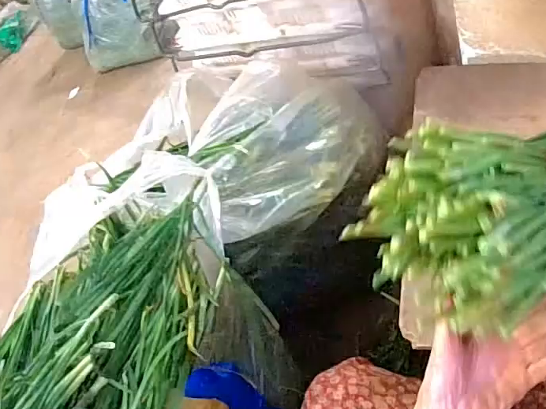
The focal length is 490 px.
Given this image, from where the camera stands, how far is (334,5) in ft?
2.553

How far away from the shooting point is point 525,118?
584 mm

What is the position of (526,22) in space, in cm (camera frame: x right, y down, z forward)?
(36.2, -29.0, 62.8)

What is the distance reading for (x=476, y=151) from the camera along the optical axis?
24.5 centimetres

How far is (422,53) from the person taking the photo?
1.052 meters

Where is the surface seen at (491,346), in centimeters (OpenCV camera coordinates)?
(17.4, 11.4, 35.2)

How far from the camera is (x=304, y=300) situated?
0.851 metres

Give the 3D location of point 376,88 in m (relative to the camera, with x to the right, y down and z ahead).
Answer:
(0.182, -0.217, 0.868)

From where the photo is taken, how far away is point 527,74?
2.054ft

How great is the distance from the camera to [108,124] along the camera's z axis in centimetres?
186.3

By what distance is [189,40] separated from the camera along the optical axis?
1007 mm

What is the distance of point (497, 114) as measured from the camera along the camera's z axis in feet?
1.995
